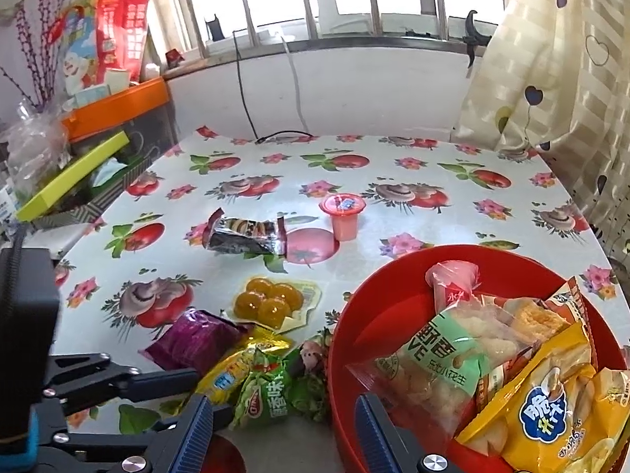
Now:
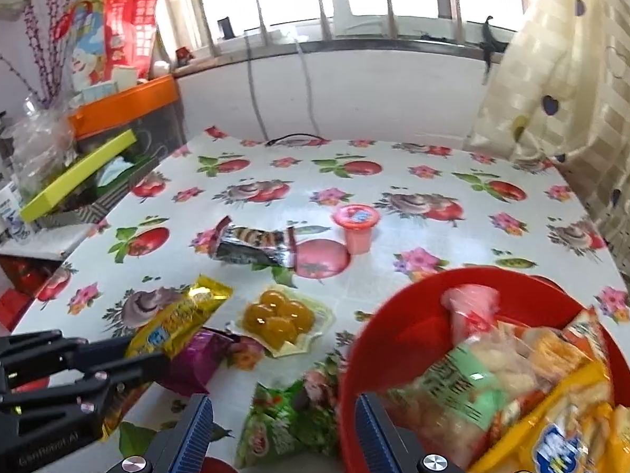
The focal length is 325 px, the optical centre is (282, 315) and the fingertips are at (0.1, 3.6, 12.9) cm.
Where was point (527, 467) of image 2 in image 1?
[514, 429]
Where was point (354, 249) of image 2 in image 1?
[341, 236]
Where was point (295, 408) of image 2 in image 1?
[291, 375]
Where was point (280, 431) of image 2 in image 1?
[275, 394]
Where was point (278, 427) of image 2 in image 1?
[273, 391]
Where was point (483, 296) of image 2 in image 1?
[465, 271]
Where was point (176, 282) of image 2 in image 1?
[171, 273]
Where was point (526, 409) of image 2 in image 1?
[510, 374]
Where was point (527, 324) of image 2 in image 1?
[509, 296]
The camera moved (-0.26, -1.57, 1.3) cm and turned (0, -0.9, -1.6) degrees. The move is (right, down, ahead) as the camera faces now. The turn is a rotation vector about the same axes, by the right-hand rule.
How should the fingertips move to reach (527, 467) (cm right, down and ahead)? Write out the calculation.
Match in image 1: (514, 429)
Lens distortion: too large to triangulate
Depth by eye ≈ 12.3 cm
Right of the camera ≈ 13.2 cm
Down from the camera ≈ 8.2 cm
From the fingertips = (right, down, depth) − fingertips = (13.2, 8.2, 12.3) − (0.1, 3.6, 12.9) = (13.1, 4.6, -0.6) cm
Would the fingertips close on that exact spot? no
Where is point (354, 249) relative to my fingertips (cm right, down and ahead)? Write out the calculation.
Match in image 1: (341, 236)
Lens distortion: too large to triangulate
Depth by eye ≈ 32.2 cm
Right of the camera ≈ 7.4 cm
Down from the camera ≈ -6.7 cm
From the fingertips = (right, down, depth) − fingertips = (7.4, -6.7, 32.2) − (0.1, 3.6, 12.9) = (7.3, -10.3, 19.3) cm
Would the fingertips close on that exact spot? no
